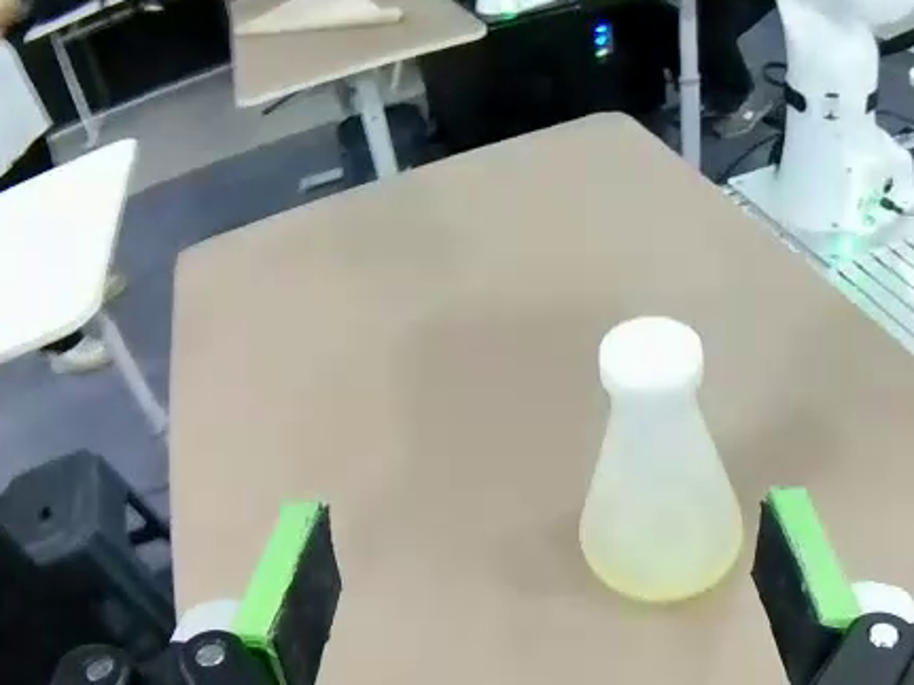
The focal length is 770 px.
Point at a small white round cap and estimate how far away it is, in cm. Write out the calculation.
Pixel: (647, 355)
Opposite edges: (601, 354), (702, 354)
Apparent size = 702 - 601 = 101 px
Real size ≈ 5.0 cm
Distance from the camera = focal length × real size / apparent size = 770 × 5.0 / 101 = 38.1 cm
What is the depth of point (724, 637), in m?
0.42
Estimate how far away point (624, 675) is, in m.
0.41
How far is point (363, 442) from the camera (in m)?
0.59
